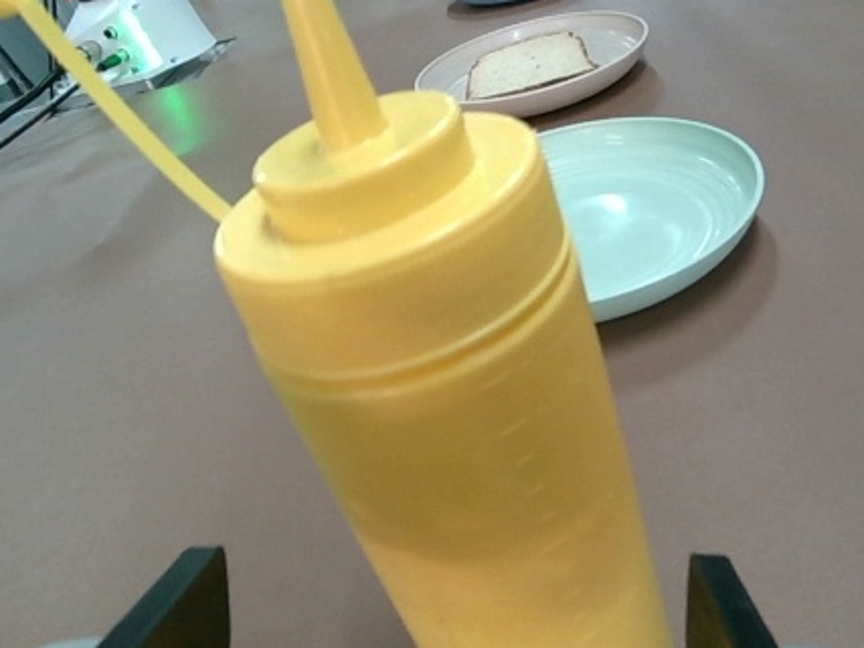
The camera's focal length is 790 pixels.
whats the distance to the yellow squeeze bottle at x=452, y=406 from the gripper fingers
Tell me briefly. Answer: The yellow squeeze bottle at x=452, y=406 is located 0.056 metres from the end effector's fingertips.
